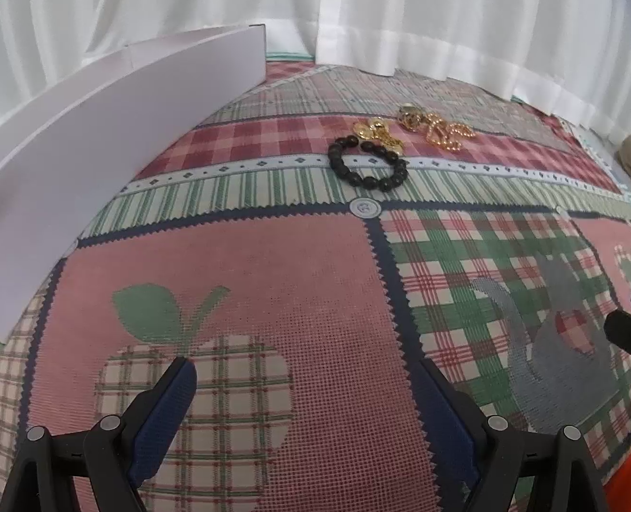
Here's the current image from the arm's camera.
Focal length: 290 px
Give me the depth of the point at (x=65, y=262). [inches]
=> 6.9
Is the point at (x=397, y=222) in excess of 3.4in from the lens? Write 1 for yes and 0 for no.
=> 1
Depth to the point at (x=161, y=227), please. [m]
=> 0.197
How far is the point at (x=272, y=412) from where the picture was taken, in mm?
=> 123
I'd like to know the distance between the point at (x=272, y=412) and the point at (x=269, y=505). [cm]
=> 4.6
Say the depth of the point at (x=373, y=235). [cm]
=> 19.8
